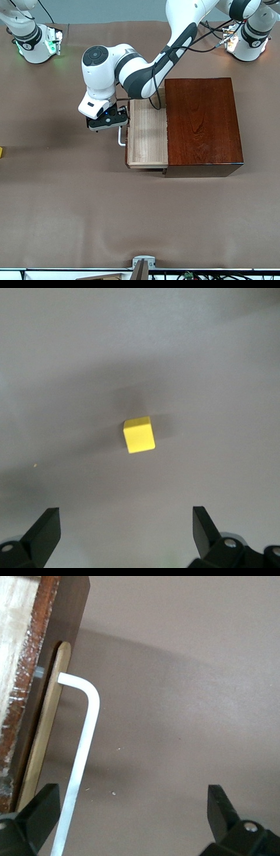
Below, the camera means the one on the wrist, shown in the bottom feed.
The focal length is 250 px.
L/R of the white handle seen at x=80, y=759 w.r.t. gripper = left
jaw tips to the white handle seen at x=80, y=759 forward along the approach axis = 84 mm
